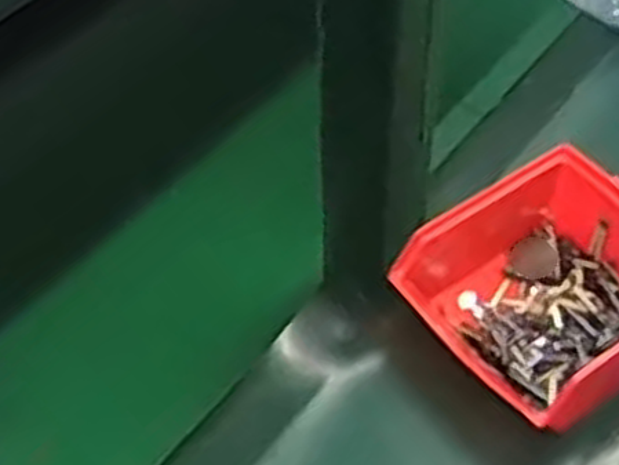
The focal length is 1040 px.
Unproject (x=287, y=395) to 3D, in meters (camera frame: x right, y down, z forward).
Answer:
(-0.012, 0.086, 0.547)

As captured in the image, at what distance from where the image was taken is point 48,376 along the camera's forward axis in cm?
56.3

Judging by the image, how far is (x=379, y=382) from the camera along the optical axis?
0.55m

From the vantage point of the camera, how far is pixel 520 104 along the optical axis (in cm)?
70.5

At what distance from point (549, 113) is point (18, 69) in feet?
1.45

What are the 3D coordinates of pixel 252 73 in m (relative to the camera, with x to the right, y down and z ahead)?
(-0.045, -0.128, 0.849)

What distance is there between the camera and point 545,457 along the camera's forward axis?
0.53m

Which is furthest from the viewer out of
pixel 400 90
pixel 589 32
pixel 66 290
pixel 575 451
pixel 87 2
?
pixel 87 2

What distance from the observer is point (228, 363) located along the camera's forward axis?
556 mm

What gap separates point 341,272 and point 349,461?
4.37 inches

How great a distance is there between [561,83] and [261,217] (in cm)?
23.6

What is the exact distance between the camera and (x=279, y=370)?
556 millimetres

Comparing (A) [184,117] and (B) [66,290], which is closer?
(B) [66,290]

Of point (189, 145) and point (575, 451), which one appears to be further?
point (189, 145)

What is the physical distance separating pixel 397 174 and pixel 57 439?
0.724ft

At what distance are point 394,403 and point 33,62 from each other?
483mm

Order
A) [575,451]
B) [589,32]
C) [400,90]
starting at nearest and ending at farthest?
[400,90]
[575,451]
[589,32]

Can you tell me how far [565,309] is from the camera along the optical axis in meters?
0.56

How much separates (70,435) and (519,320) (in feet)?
0.81

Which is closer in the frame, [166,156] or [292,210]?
[292,210]

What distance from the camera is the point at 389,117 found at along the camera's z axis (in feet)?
1.59

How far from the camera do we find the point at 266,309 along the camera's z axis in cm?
58.1

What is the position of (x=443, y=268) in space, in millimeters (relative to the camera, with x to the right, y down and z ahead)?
(79, 21, 605)
